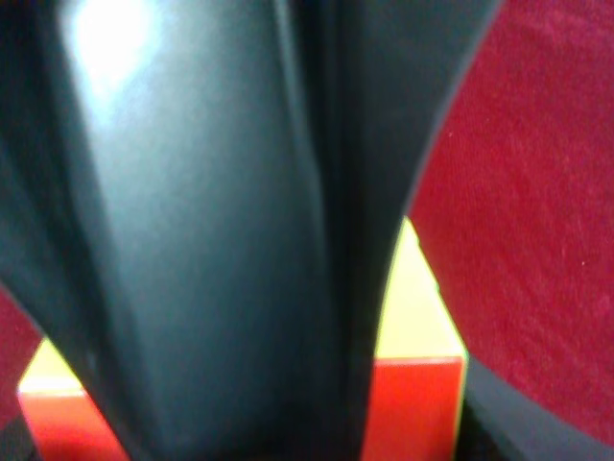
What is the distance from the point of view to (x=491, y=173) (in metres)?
0.324

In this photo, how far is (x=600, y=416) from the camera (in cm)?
29.2

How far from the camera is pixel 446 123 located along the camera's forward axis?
13.11 inches

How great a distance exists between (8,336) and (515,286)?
0.853 ft

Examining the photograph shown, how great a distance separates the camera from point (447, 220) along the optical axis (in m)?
0.313

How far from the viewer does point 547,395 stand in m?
0.293

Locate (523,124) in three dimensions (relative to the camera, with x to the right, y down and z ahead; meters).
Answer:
(0.120, -0.067, 0.337)

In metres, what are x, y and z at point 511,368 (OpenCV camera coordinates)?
(0.099, 0.062, 0.294)

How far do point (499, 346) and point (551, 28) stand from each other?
0.659 feet

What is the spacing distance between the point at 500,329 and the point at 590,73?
0.559 feet

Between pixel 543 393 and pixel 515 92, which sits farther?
pixel 515 92

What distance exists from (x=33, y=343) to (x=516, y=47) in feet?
1.039

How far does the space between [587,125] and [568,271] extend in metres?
0.091

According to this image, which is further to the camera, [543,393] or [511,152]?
[511,152]

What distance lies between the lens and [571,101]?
346 mm

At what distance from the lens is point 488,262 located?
0.307 meters

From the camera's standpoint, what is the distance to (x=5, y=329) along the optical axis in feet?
0.992

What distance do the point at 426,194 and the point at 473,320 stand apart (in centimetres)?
7.1

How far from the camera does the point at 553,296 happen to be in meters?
0.305

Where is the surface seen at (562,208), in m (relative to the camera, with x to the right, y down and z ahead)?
(0.135, -0.018, 0.321)

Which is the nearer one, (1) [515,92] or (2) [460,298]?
(2) [460,298]
